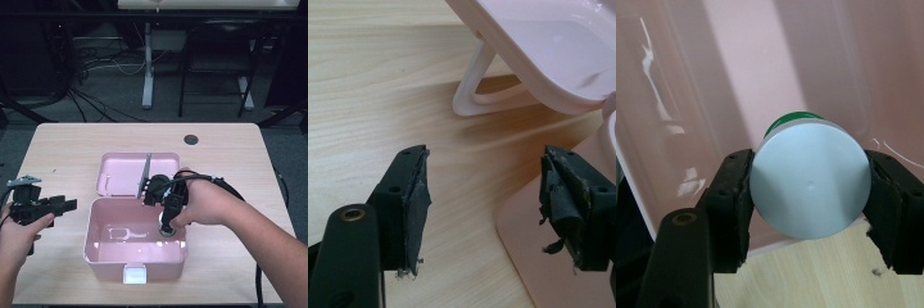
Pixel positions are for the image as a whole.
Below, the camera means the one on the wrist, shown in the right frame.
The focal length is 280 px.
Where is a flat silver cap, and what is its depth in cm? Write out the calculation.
Position in the image: (809, 179)
Edges: (757, 151), (862, 207)
Apparent size = √((862 − 757)² + (207 − 151)²) = 119 px
True size ≈ 3.9 cm
Depth = focal length × true size ÷ apparent size = 280 × 3.9 ÷ 119 = 9.2 cm
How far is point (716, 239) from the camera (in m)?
0.075
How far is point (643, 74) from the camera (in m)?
0.240
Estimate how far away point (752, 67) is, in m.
0.241
